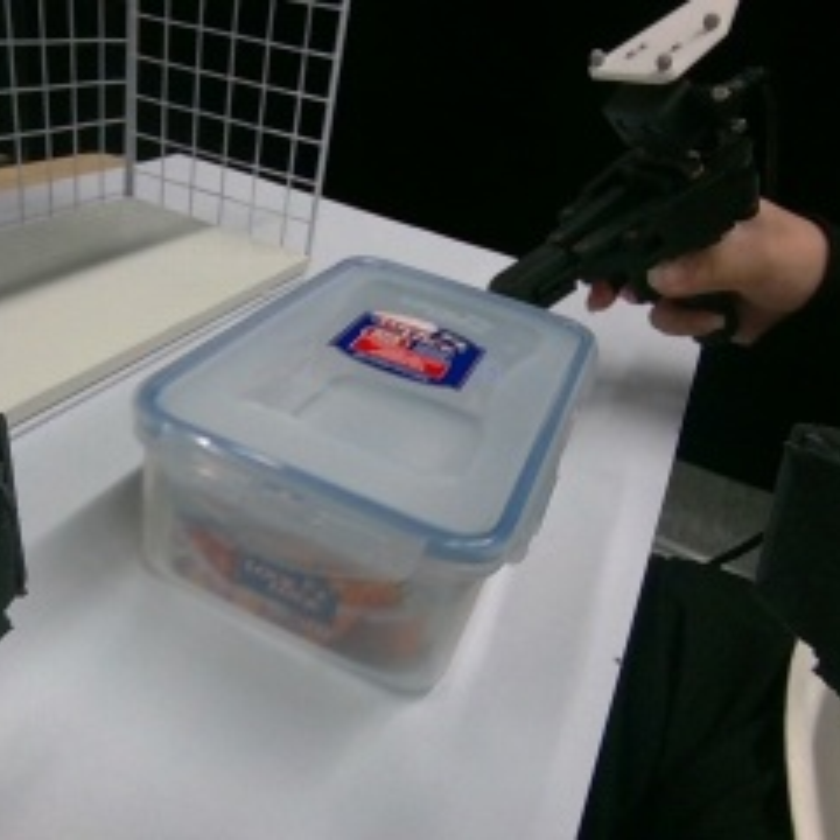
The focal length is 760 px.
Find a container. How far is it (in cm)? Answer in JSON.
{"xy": [351, 428], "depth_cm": 23.6}
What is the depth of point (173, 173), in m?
0.691
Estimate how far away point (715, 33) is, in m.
0.317
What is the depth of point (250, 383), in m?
0.250
